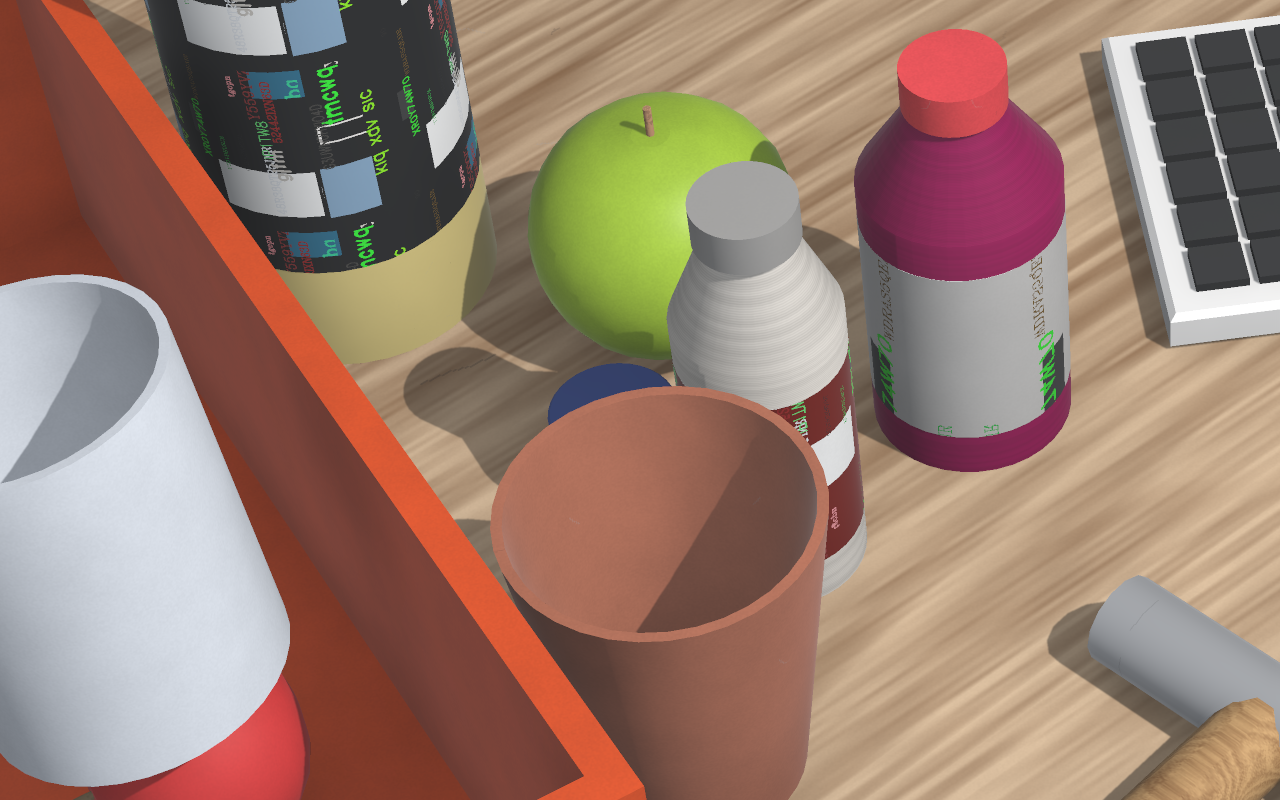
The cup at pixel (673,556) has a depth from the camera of 1.001 m.
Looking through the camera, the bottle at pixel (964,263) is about 1.008 m away.
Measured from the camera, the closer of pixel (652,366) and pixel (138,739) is pixel (138,739).
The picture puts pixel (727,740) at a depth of 0.950 m.
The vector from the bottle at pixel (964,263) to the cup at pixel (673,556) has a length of 0.114 m.
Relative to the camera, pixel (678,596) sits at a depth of 1.010 m.
